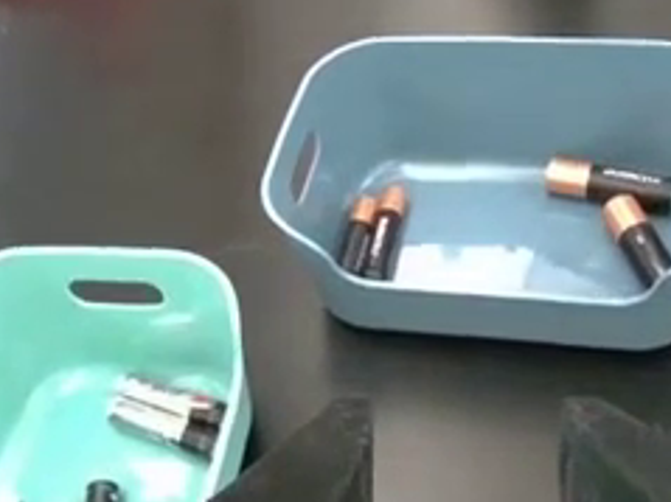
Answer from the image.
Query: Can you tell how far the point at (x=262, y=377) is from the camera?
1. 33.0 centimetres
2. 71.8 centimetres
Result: 1
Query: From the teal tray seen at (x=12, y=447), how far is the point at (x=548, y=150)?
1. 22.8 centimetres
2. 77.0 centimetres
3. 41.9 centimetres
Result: 1
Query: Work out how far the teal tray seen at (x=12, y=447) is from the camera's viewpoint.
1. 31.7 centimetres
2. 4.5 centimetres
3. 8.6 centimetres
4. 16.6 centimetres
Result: 1
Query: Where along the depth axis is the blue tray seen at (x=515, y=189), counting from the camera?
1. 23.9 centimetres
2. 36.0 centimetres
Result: 2
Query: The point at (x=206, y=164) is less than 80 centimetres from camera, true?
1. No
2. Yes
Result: 2
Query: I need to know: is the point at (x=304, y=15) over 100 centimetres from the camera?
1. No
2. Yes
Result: 1
